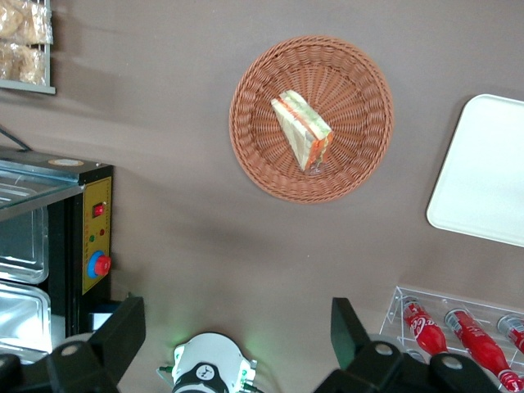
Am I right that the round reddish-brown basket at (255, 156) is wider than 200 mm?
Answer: Yes
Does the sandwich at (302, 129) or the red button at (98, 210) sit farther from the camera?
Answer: I'd go with the red button.
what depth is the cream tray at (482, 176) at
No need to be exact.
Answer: 61 cm, roughly.
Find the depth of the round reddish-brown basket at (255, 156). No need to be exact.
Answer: Roughly 62 cm.
